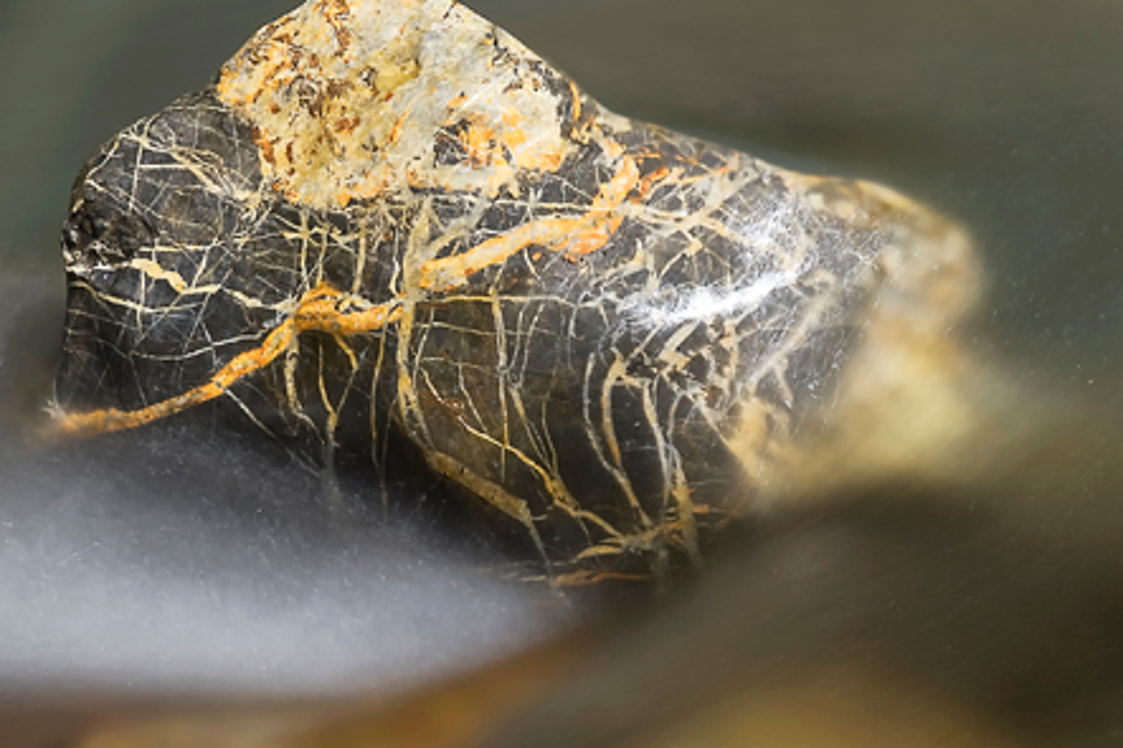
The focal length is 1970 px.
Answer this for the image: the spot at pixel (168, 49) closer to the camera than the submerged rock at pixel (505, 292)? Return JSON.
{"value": false}
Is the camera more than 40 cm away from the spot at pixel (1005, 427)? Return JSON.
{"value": false}
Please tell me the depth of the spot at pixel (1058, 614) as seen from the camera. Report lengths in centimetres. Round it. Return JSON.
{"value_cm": 26}
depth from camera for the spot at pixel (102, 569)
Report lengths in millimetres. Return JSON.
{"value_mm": 307}
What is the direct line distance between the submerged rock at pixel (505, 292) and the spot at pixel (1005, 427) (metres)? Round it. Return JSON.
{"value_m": 0.07}
